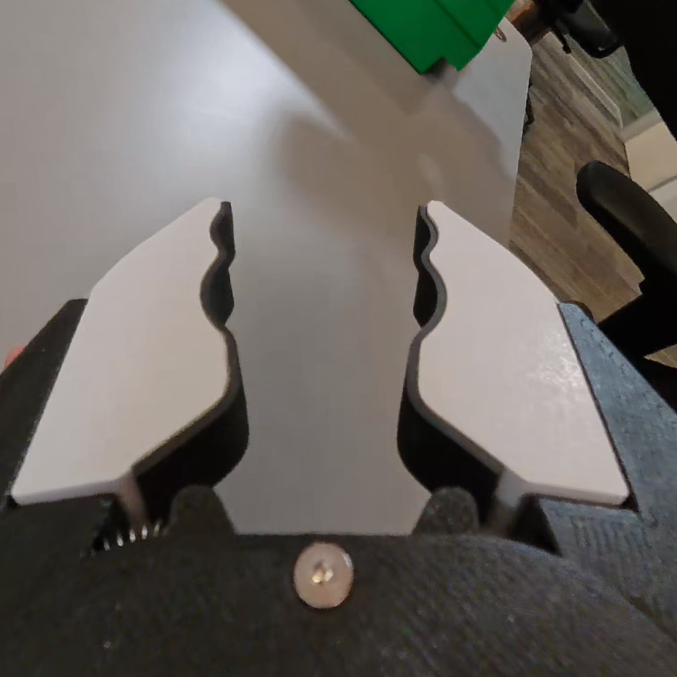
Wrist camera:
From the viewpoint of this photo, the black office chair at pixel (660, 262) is forty-one centimetres away.
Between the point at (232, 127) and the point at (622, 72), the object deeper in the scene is the point at (622, 72).
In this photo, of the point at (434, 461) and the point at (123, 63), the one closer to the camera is the point at (434, 461).
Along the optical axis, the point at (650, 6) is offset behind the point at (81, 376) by twenty-seven centimetres.
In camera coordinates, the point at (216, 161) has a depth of twenty-two centimetres.
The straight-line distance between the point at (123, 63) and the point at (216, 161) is six centimetres.
